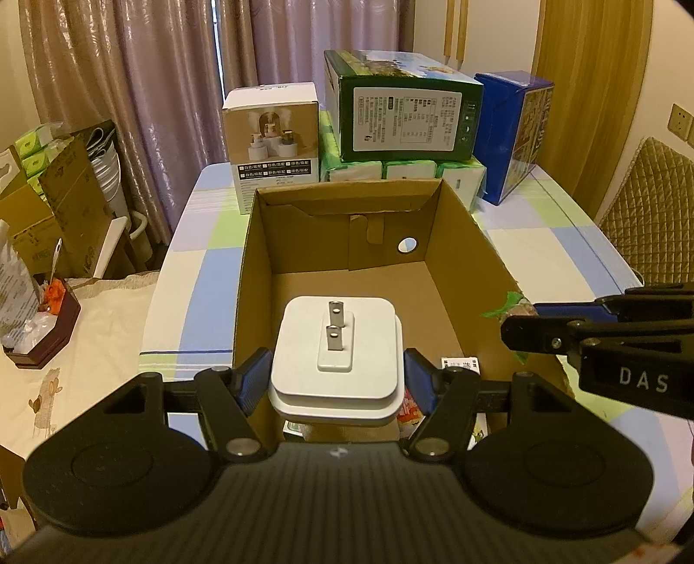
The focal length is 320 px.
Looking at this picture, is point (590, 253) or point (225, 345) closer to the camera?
point (225, 345)

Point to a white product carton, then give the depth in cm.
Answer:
(273,142), 42.6 cm

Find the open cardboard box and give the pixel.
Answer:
(256, 260)

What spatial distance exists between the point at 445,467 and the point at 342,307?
0.09 meters

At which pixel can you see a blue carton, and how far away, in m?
(516, 135), 0.437 m

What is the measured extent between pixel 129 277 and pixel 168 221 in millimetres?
882

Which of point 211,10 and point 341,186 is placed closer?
point 341,186

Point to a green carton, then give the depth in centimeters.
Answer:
[404,108], 38.4 centimeters

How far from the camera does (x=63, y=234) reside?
0.70 m

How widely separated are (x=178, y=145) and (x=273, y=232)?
4.226 feet

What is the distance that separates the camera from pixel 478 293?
29.4 centimetres

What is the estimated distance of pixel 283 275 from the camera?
41.5 centimetres

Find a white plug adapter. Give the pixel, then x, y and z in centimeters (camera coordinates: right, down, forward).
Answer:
(335, 356), at (-0.1, 3.4, 13.3)

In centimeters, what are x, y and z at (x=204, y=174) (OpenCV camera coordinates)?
(-27.9, -20.8, 61.0)

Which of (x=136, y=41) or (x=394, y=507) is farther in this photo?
(x=136, y=41)

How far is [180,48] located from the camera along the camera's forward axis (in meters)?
0.98

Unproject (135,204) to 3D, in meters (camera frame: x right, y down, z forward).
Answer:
(-1.044, -0.360, 1.395)

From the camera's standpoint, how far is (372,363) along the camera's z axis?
132 millimetres

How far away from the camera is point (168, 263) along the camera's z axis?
0.43 metres

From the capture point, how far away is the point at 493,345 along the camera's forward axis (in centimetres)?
26.9

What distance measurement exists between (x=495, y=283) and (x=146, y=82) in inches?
59.38

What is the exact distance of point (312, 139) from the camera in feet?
1.42
